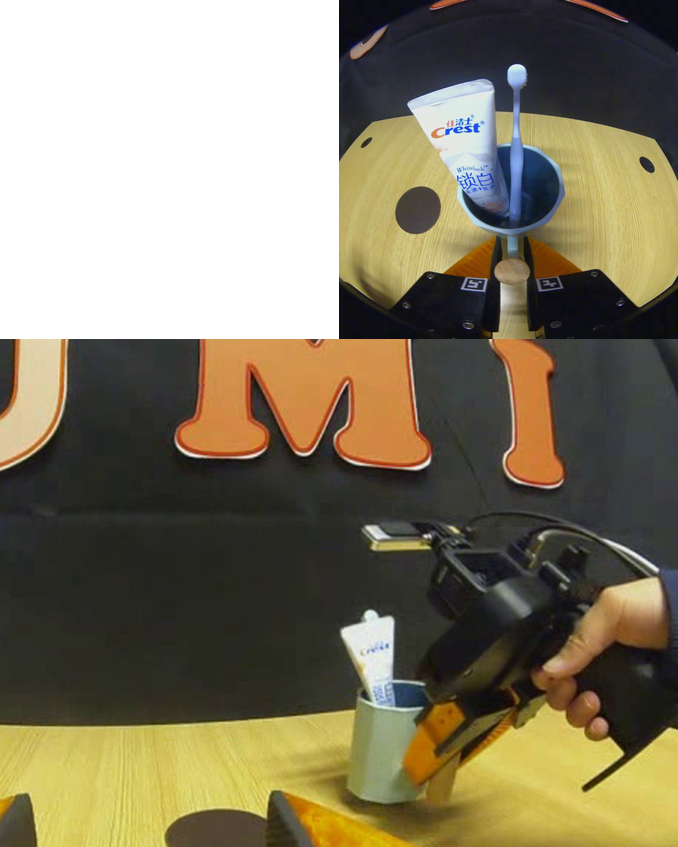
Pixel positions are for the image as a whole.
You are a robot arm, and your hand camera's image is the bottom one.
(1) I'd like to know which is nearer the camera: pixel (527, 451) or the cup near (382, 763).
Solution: The cup near (382, 763)
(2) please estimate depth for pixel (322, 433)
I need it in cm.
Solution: 64.5 centimetres
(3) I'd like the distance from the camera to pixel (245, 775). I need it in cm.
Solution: 53.1 centimetres
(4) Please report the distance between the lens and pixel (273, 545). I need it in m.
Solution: 0.652 metres
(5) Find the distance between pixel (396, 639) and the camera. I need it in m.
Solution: 0.753 metres
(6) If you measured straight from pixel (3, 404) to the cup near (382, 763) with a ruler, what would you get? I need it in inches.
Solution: 26.1 inches
